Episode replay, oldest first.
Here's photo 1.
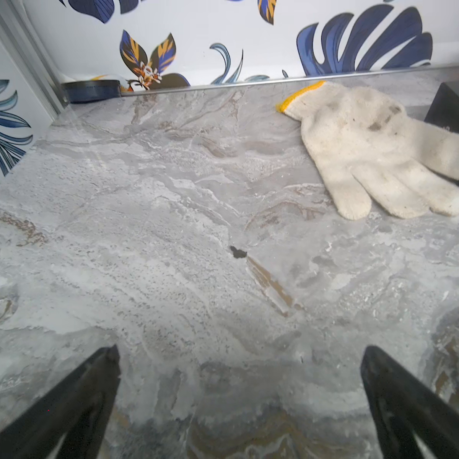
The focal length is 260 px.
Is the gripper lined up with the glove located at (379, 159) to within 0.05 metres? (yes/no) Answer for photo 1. No.
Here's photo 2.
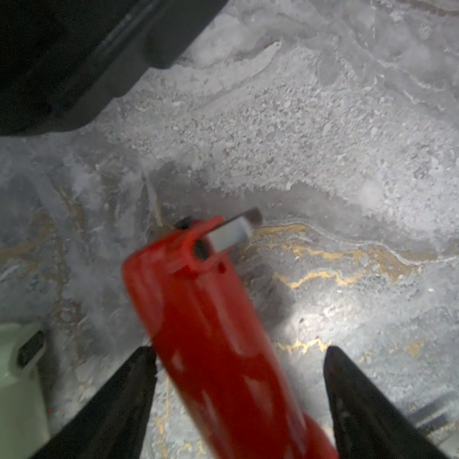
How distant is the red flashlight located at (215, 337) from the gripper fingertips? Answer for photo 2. 0.026 metres.
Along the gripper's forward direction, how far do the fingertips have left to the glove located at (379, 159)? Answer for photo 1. 0.164 metres.
